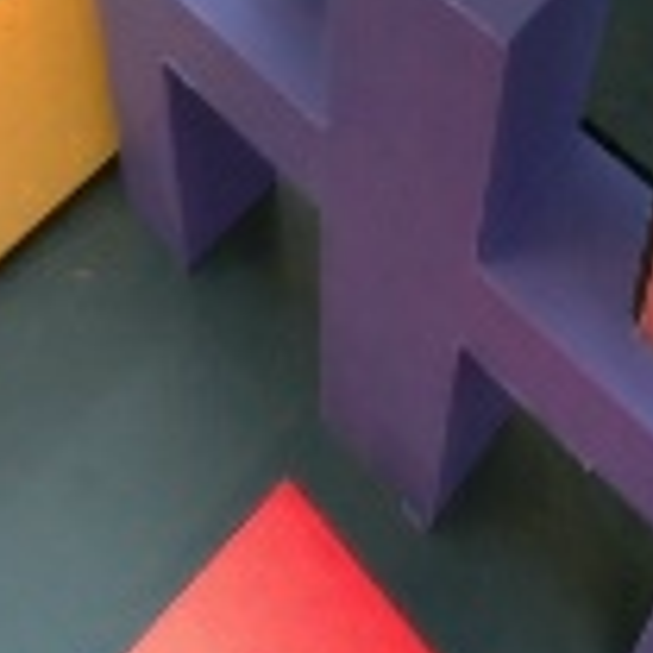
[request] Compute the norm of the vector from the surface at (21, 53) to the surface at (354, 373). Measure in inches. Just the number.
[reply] 3.3
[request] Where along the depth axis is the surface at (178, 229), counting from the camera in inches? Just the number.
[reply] 8.8
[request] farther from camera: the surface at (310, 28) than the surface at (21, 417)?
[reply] no
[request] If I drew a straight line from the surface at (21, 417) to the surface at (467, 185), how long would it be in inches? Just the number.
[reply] 4.6
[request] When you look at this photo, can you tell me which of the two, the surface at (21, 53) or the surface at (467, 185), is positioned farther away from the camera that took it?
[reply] surface at (21, 53)
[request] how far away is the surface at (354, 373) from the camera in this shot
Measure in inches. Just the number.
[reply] 7.6
